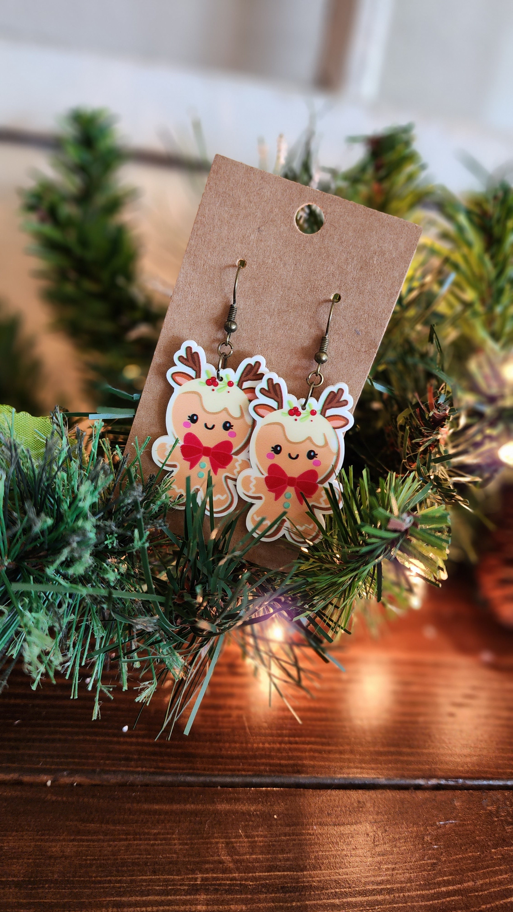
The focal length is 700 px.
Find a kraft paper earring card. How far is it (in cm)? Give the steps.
Location: (277, 301)
Edges: (179, 520), (335, 199)
Size in the image = √((335 - 179)² + (520 - 199)²) = 357 px
Actual size ≈ 8.5 cm
Distance from the camera = focal length × actual size / size in the image = 700 × 8.5 / 357 = 16.7 cm
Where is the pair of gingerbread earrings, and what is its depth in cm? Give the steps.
Location: (255, 435)
Edges: (179, 353), (324, 512)
Size in the image = √((324 - 179)² + (512 - 353)²) = 215 px
Actual size ≈ 5.1 cm
Distance from the camera = focal length × actual size / size in the image = 700 × 5.1 / 215 = 16.6 cm
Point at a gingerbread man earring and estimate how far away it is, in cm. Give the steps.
Location: (210, 417)
Edges: (201, 497), (239, 260)
Size in the image = √((239 - 201)² + (497 - 260)²) = 240 px
Actual size ≈ 5.7 cm
Distance from the camera = focal length × actual size / size in the image = 700 × 5.7 / 240 = 16.6 cm
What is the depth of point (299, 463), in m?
0.163
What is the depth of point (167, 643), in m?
0.147
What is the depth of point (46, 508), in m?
0.142
